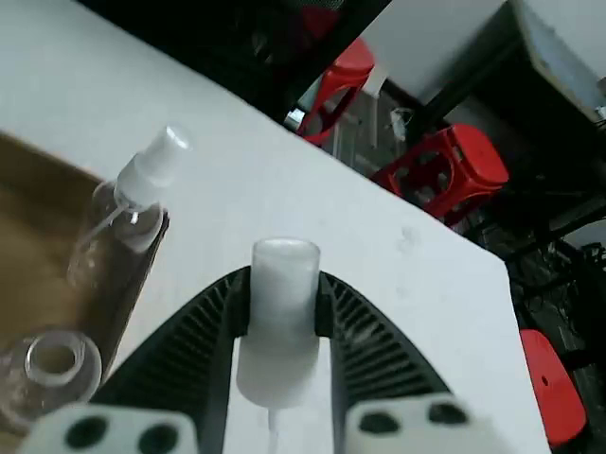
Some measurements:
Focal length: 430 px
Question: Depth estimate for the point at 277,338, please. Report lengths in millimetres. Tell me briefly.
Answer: From the viewpoint of this photo, the point at 277,338 is 130 millimeters away.

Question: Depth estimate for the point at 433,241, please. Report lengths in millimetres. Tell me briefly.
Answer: From the viewpoint of this photo, the point at 433,241 is 603 millimeters away.

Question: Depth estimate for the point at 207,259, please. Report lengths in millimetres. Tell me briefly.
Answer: From the viewpoint of this photo, the point at 207,259 is 386 millimeters away.

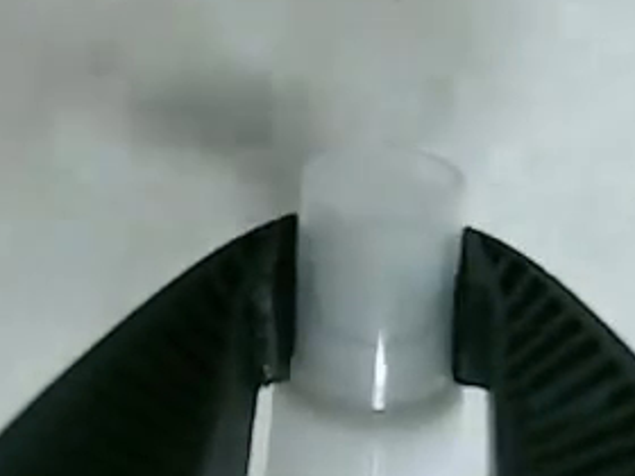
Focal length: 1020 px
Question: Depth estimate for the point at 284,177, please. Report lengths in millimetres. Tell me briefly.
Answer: From the viewpoint of this photo, the point at 284,177 is 144 millimeters away.

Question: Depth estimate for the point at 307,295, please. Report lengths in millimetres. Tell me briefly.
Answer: From the viewpoint of this photo, the point at 307,295 is 130 millimeters away.

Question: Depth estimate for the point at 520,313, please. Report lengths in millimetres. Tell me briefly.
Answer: From the viewpoint of this photo, the point at 520,313 is 119 millimeters away.

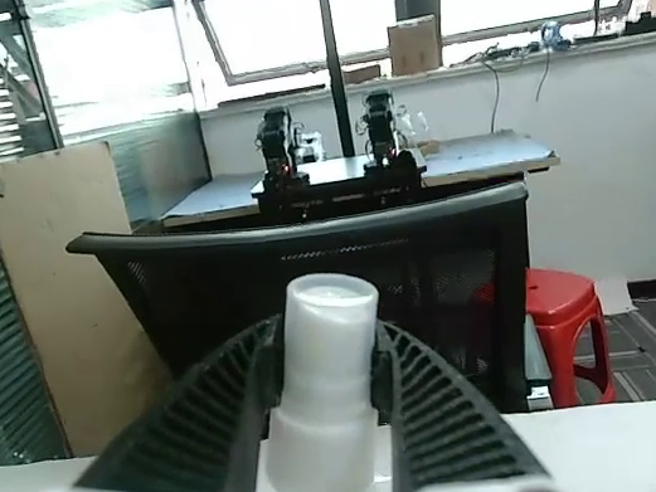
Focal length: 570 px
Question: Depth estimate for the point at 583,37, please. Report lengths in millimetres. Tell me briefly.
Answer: From the viewpoint of this photo, the point at 583,37 is 1964 millimeters away.

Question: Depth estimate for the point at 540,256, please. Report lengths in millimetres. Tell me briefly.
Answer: From the viewpoint of this photo, the point at 540,256 is 2122 millimeters away.

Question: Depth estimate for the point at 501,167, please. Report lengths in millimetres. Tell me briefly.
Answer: From the viewpoint of this photo, the point at 501,167 is 1533 millimeters away.

